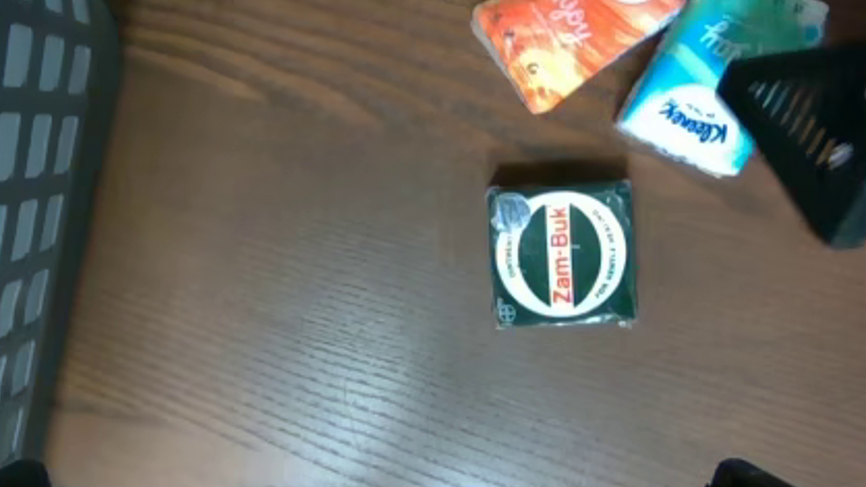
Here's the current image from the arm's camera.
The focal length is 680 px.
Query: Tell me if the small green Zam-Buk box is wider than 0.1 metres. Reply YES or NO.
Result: NO
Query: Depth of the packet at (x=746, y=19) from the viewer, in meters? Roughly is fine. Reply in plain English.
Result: I'd say 0.26 metres.
